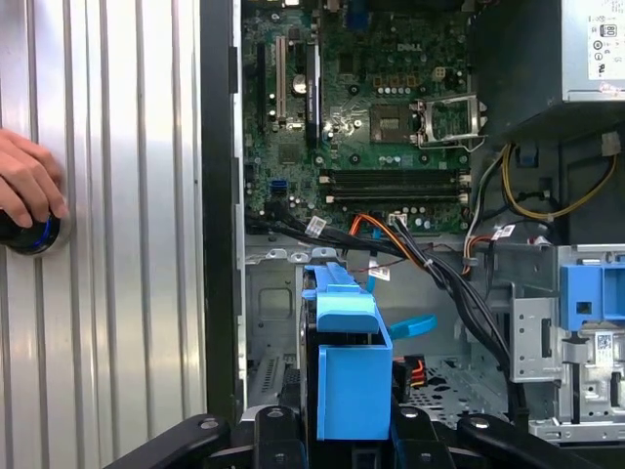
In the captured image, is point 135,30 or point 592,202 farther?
point 135,30

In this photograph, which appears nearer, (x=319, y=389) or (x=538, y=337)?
(x=319, y=389)

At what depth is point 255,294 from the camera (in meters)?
0.432

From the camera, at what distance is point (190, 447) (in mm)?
97

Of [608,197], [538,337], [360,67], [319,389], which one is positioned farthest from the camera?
[360,67]

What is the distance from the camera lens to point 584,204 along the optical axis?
387 millimetres

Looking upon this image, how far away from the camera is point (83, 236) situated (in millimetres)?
431

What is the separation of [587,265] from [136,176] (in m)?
0.432

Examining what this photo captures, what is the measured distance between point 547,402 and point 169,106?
45.7 cm

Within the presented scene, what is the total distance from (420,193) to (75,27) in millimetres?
424

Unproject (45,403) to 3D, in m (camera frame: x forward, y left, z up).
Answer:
(0.431, 0.298, -0.185)

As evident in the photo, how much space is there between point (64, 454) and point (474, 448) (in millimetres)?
495

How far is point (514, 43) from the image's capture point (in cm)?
34.0

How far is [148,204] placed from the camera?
0.432m

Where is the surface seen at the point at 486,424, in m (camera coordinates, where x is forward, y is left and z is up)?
(0.109, -0.050, -0.053)

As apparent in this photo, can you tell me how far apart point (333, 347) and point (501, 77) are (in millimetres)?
359

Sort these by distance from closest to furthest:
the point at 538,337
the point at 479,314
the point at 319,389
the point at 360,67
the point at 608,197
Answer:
the point at 319,389 < the point at 538,337 < the point at 479,314 < the point at 608,197 < the point at 360,67

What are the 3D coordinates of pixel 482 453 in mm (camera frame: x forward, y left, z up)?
(104, -47, -58)

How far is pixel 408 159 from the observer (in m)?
0.418

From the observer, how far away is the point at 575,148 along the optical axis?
0.408m

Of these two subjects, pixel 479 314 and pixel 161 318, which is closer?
pixel 479 314

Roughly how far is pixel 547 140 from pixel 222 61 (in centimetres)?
33.7

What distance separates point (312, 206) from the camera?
1.347ft
